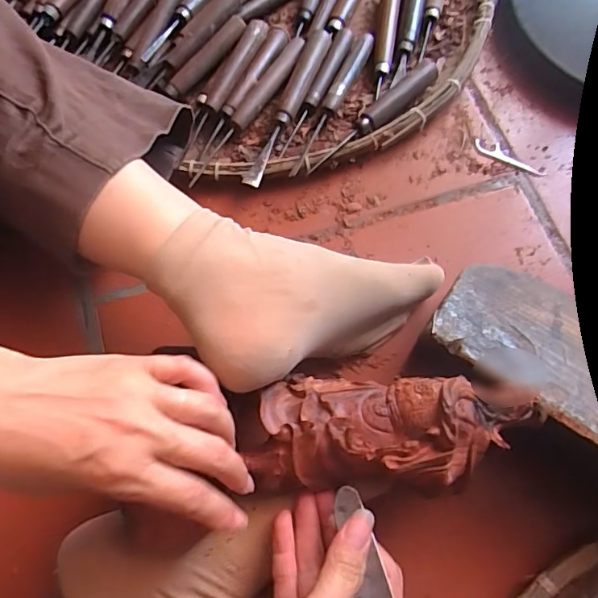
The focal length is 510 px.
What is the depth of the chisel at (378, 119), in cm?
47.3
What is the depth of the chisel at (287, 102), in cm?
47.7
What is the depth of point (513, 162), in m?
0.483
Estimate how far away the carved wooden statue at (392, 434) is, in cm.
30.5
